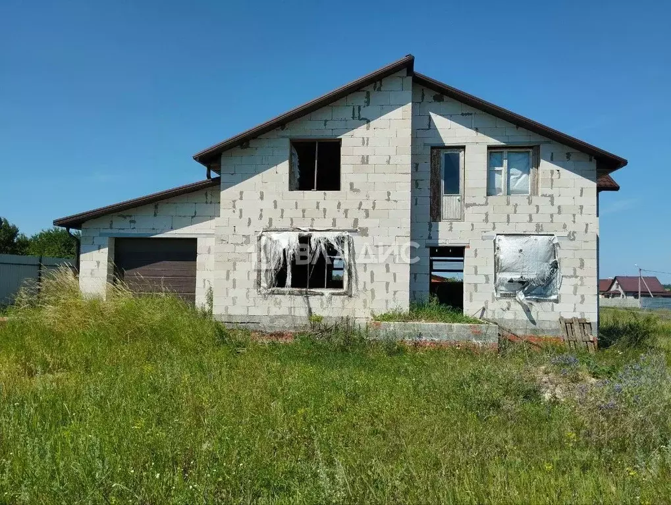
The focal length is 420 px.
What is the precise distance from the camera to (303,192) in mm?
10328

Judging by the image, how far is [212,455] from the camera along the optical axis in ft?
12.2

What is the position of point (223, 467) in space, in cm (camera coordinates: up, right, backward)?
(-183, -95, -356)

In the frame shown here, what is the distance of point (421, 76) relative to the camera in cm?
1053

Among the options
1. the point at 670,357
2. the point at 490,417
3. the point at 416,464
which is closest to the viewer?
the point at 416,464

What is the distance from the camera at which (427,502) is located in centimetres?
313

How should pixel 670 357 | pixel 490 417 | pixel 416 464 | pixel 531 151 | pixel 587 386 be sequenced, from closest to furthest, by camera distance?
pixel 416 464 → pixel 490 417 → pixel 587 386 → pixel 670 357 → pixel 531 151

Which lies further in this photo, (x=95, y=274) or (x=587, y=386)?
(x=95, y=274)

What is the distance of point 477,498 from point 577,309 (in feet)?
27.9

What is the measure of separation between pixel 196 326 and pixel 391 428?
5.73 meters

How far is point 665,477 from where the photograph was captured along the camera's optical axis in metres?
3.53

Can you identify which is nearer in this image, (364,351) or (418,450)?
(418,450)

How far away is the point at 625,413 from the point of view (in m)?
4.68

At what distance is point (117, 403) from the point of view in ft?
16.1

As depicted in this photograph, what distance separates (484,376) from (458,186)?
6.07 metres

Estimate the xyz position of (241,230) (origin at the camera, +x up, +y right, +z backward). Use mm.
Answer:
(541, -2328, -10406)

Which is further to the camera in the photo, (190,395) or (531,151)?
(531,151)

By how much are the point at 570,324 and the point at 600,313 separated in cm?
1136

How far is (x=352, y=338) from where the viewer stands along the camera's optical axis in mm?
9133

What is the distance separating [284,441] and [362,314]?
19.7ft

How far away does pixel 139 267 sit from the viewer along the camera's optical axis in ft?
38.8

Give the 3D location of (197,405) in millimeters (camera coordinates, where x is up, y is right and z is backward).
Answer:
(-1794, -1617, -4887)

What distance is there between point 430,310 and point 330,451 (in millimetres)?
6489
